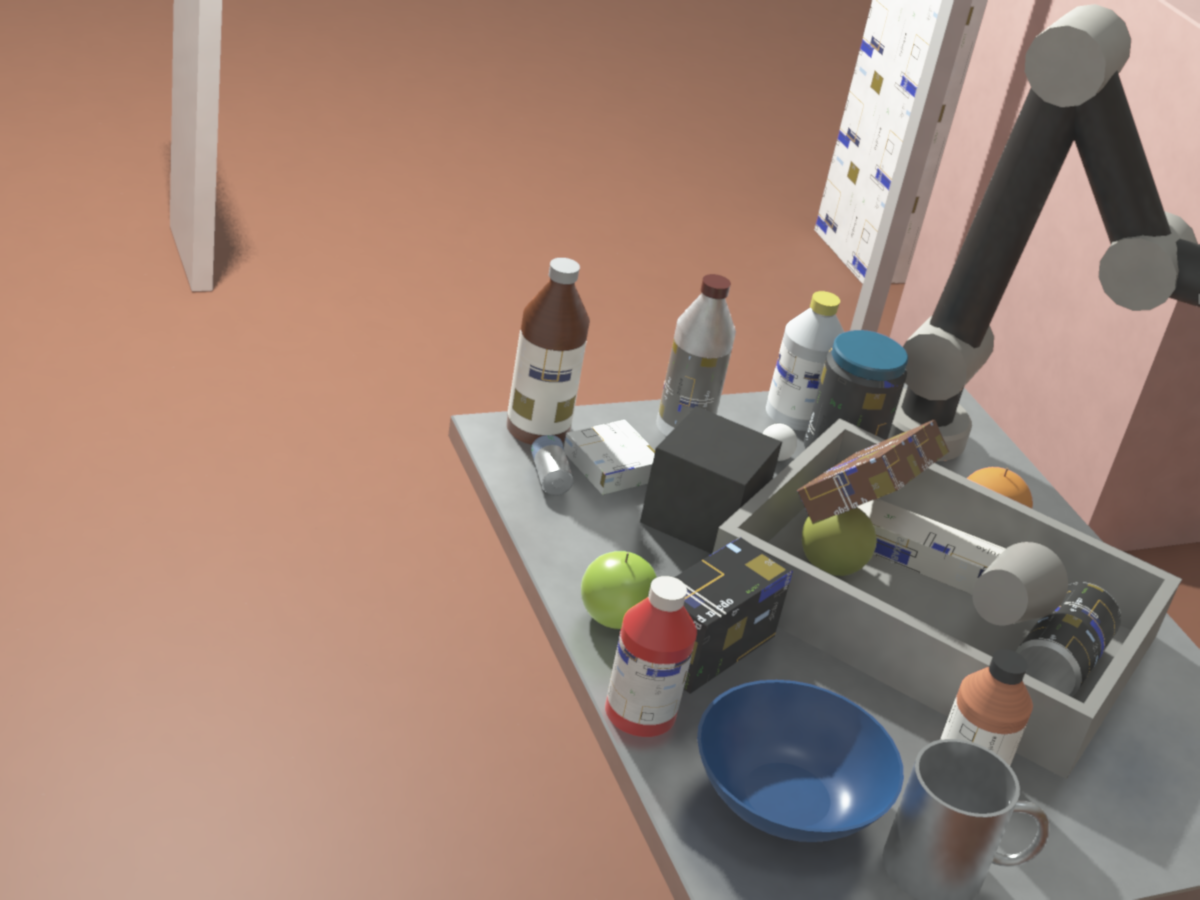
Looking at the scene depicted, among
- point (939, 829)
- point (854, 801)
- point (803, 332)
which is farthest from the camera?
point (803, 332)

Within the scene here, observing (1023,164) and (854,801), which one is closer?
(854,801)

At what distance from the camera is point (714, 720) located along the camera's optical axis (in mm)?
1494

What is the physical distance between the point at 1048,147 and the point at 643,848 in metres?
1.102

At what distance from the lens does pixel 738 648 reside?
1.610 metres

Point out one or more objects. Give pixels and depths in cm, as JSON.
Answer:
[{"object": "cup", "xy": [1021, 585], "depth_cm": 157.7}]

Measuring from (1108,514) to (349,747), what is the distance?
54.61 inches

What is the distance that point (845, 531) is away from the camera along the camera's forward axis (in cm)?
170.4

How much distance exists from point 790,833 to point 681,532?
42.8cm

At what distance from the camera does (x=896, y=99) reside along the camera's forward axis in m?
3.570

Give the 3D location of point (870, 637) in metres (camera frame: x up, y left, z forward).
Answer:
(-0.173, -0.250, 1.619)

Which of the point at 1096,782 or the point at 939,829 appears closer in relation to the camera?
the point at 939,829

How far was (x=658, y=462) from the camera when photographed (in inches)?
68.11

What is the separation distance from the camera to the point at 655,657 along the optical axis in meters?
1.472

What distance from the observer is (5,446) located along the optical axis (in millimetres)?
2842

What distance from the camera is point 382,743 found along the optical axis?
2432 mm

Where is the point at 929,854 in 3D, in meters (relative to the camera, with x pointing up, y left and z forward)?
(-0.321, -0.261, 1.392)

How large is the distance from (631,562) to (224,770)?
96.2 centimetres
